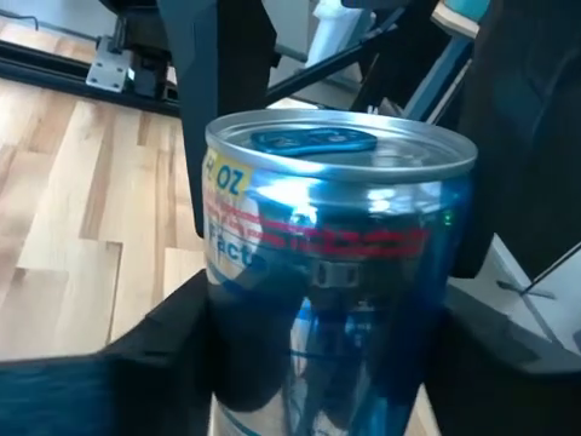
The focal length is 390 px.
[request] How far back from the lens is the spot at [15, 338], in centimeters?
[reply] 30.7cm
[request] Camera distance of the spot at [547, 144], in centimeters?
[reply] 235.5cm
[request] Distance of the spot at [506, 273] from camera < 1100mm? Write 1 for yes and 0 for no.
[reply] 0
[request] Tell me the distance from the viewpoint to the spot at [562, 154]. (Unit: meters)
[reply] 2.264m
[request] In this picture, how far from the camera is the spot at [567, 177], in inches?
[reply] 87.5in
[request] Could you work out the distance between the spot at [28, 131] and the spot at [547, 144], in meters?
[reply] 2.664m
